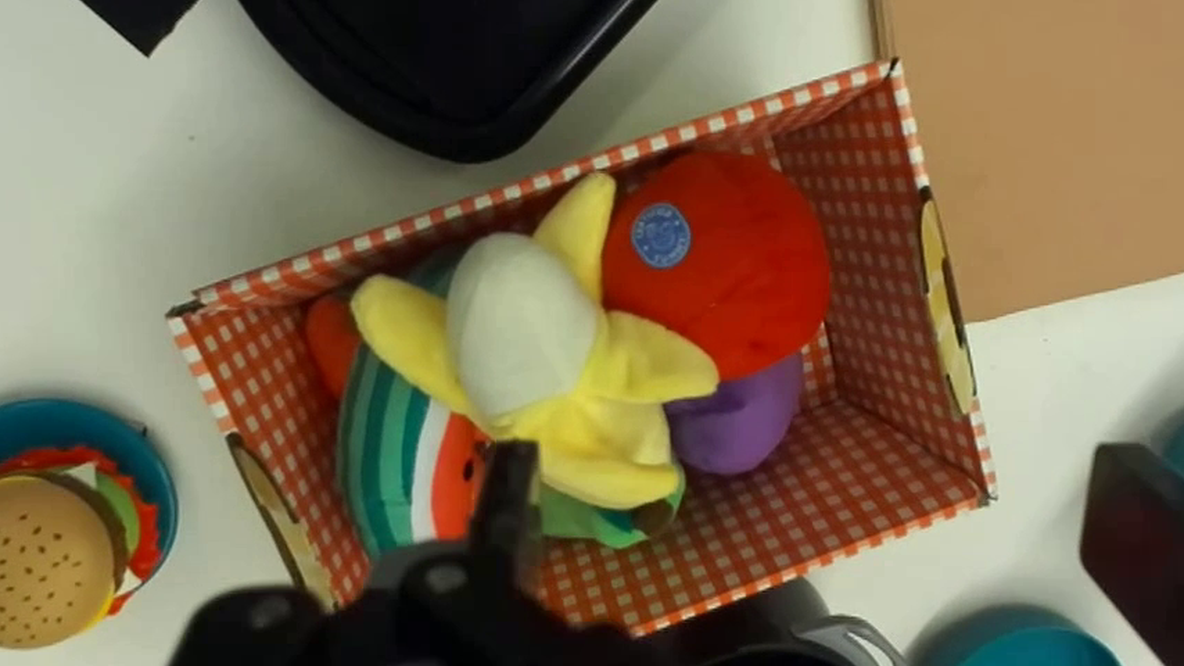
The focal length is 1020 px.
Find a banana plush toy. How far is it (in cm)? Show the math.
Pixel: (560, 373)
Edge pixels: (478, 241), (625, 508)
Size in pixels = sqrt((625 - 478)^2 + (508 - 241)^2) = 305 px
True size: about 9.9 cm
Distance from the camera = focal length * true size / size in pixels = 1020 * 9.9 / 305 = 33.1 cm
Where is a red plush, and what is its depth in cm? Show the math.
Pixel: (714, 258)
Edge pixels: (627, 197), (821, 320)
Size in pixels = sqrt((821 - 627)^2 + (320 - 197)^2) = 230 px
True size: about 7.8 cm
Distance from the camera = focal length * true size / size in pixels = 1020 * 7.8 / 230 = 34.6 cm
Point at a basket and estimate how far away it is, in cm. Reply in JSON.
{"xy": [875, 471], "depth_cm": 42.5}
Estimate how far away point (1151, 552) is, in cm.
14.0
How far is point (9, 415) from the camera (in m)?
0.423
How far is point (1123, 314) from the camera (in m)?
0.510
